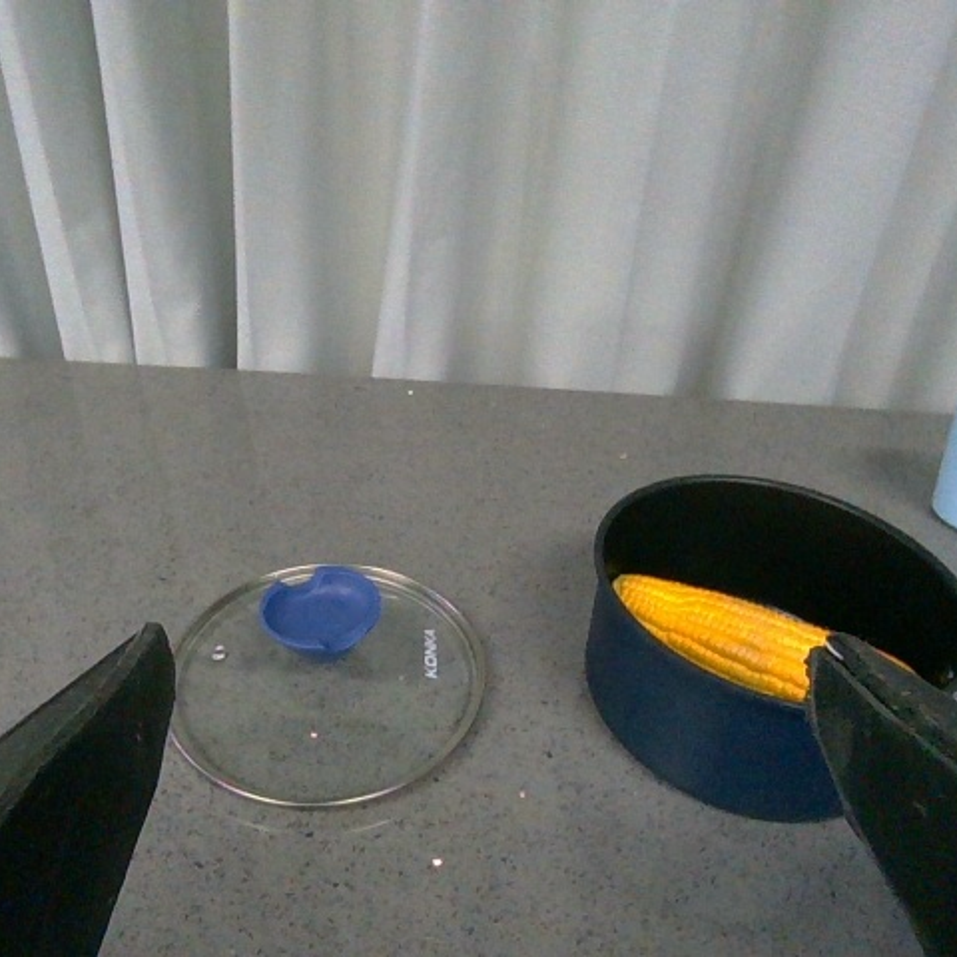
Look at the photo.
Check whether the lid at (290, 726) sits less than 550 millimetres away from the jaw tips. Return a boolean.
true
